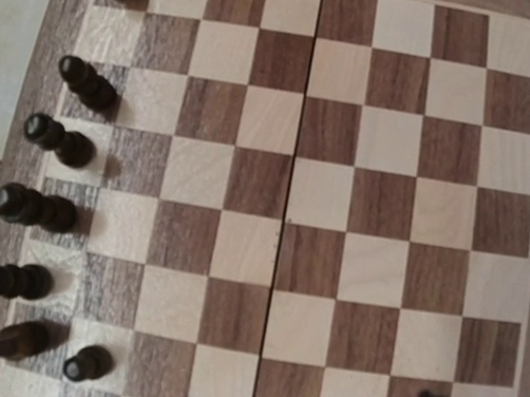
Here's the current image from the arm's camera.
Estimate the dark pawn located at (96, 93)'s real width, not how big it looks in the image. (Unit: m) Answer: 0.013 meters
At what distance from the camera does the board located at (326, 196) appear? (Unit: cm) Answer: 24.7 centimeters
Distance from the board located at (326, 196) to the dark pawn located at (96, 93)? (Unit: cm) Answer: 11.7 centimeters
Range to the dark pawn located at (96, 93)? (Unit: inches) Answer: 9.5 inches
